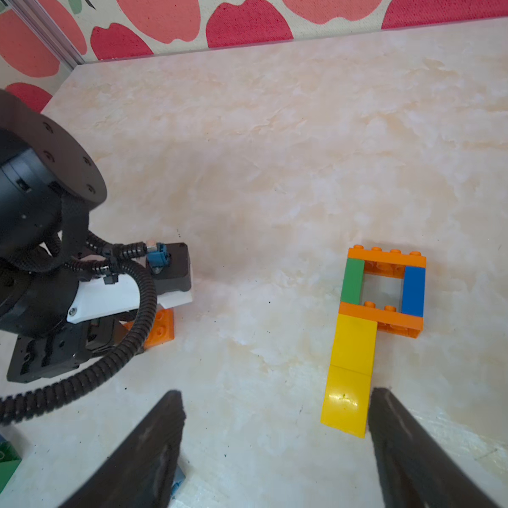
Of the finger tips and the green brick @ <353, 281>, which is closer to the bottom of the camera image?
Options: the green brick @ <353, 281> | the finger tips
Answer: the finger tips
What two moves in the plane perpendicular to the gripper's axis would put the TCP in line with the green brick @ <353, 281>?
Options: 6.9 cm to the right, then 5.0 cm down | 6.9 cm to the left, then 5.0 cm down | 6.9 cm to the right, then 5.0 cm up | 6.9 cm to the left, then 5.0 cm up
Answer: 6.9 cm to the right, then 5.0 cm down
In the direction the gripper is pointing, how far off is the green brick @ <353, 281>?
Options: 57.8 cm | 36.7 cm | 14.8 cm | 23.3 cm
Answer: 14.8 cm
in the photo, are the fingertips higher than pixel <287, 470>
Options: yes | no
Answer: yes
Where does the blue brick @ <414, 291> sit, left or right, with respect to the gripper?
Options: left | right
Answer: right
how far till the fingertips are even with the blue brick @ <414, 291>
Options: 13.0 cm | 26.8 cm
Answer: 13.0 cm
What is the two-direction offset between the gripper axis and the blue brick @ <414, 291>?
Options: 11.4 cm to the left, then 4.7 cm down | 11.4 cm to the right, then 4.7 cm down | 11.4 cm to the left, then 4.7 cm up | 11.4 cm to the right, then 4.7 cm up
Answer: 11.4 cm to the right, then 4.7 cm down
